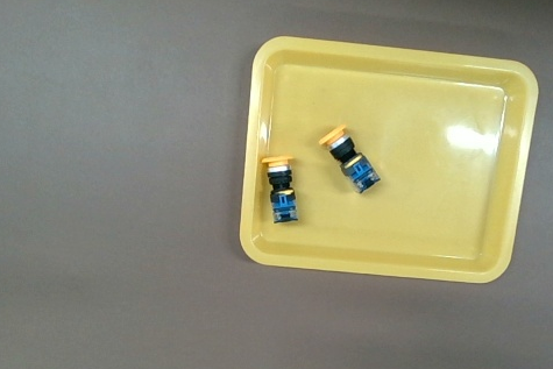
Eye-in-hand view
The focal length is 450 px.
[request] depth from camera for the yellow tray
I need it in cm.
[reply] 55.3 centimetres.
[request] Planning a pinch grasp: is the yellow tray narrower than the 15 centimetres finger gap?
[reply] No.
